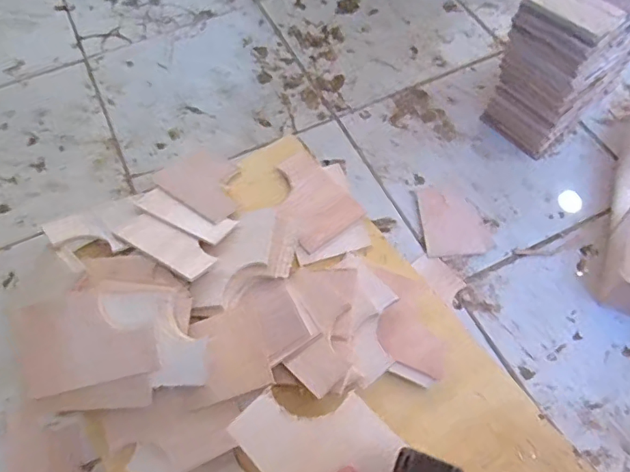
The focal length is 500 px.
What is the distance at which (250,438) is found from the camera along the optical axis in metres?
0.300

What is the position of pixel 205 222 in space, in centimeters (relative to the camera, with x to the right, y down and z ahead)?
(-10.2, -1.2, 47.0)

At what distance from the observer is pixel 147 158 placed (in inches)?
27.71

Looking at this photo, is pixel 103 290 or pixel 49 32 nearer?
pixel 103 290

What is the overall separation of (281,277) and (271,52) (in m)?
0.491

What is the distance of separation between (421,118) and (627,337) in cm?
38.1

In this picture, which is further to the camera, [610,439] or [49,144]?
[49,144]

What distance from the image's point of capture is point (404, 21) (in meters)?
0.820

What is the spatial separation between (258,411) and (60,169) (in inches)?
21.34

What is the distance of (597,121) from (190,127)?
58.0cm

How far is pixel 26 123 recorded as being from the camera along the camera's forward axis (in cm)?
74.1

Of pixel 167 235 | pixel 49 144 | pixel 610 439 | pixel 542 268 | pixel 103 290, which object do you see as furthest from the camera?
pixel 49 144

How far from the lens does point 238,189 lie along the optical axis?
49.5 centimetres

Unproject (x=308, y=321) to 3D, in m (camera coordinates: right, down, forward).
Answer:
(-0.006, 0.069, 0.406)

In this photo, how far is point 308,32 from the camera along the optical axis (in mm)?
819

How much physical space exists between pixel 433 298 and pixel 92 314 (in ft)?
0.907

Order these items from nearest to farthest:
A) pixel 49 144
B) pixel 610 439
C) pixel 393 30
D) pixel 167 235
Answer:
pixel 167 235 → pixel 610 439 → pixel 49 144 → pixel 393 30

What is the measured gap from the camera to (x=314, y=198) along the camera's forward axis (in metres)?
0.484

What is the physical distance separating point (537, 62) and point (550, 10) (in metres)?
0.065

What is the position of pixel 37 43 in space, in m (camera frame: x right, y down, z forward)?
(-0.454, -0.316, 0.823)

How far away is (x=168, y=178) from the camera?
0.509 metres

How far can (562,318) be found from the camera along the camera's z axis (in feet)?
1.873

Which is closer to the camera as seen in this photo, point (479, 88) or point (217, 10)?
point (479, 88)
